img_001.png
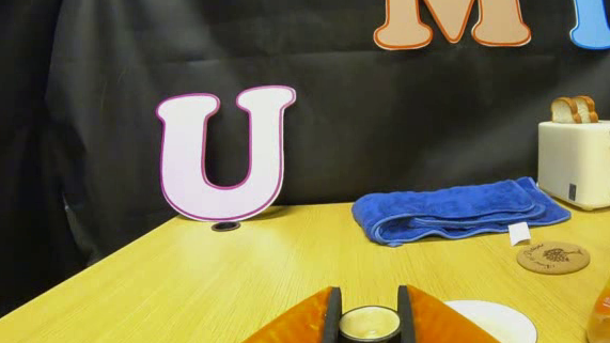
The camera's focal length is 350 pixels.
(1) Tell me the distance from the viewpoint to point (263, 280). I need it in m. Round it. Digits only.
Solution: 0.41
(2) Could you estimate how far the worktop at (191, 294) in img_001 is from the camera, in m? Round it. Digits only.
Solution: 0.37
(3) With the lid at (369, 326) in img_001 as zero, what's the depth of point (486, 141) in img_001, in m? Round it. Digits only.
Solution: 0.53
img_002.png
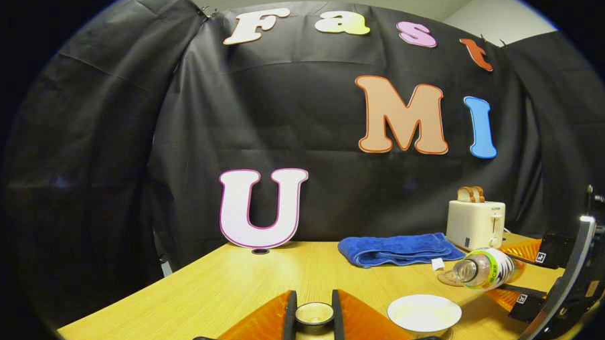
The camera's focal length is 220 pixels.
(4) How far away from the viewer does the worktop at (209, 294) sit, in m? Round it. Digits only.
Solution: 0.30
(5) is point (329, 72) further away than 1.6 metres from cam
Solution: no
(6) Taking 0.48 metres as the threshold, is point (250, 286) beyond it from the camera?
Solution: no
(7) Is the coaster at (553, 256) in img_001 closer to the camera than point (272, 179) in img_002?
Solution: yes
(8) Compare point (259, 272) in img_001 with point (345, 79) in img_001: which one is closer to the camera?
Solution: point (259, 272) in img_001
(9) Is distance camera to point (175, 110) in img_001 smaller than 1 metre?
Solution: yes
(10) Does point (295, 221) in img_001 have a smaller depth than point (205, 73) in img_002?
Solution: yes
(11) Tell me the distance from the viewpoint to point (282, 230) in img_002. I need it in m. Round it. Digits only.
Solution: 0.67
